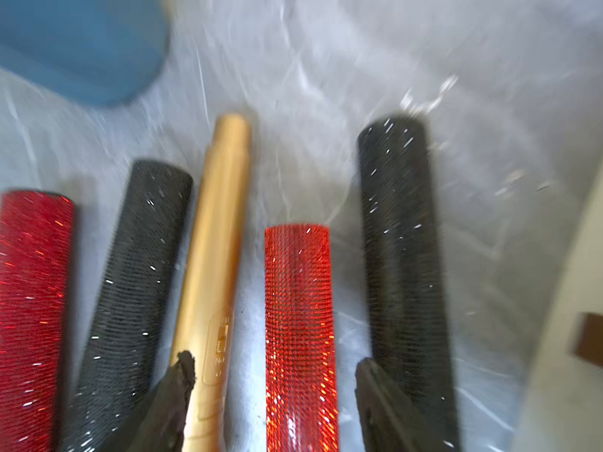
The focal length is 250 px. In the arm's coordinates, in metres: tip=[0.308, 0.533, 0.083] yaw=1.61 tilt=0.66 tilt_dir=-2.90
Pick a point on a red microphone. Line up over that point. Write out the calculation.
Red microphone: at (299, 313)
Going straight down, the gripper lands at: (281, 346)
Offset right in the image ≈ 0.010 m
Offset up in the image ≈ 0.015 m
Image right, in the arm's axes = (cos(yaw), sin(yaw)) = (cos(1.61), sin(1.61)) = (-0.039, 0.999)
Image up, in the arm's axes = (-sin(yaw), cos(yaw)) = (-0.999, -0.039)
Move = offset right × image right + offset up × image up = 0.010 × (-0.039, 0.999) + 0.015 × (-0.999, -0.039) = (-0.015, 0.009) m
Target = tip + move = (0.308, 0.533) + (-0.015, 0.009) = (0.293, 0.542) m
Length of the move = √((-0.015)² + 0.009²) = 0.017 m
Lined up before the move (within 0.02 m)? 0.017 < 0.02, so yes
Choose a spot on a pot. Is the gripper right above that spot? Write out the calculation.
Pot: at (77, 51)
Going straight down, the gripper lands at: (281, 346)
Offset right in the image ≈ -0.118 m
Offset up in the image ≈ 0.153 m
Image right, in the arm's axes = (cos(yaw), sin(yaw)) = (cos(1.61), sin(1.61)) = (-0.039, 0.999)
Image up, in the arm's axes = (-sin(yaw), cos(yaw)) = (-0.999, -0.039)
Move = offset right × image right + offset up × image up = -0.118 × (-0.039, 0.999) + 0.153 × (-0.999, -0.039) = (-0.148, -0.124) m
Target = tip + move = (0.308, 0.533) + (-0.148, -0.124) = (0.160, 0.409) m
Length of the move = √((-0.148)² + (-0.124)²) = 0.193 m
Lined up (within 0.02 m)? 0.193 ≥ 0.02, so no
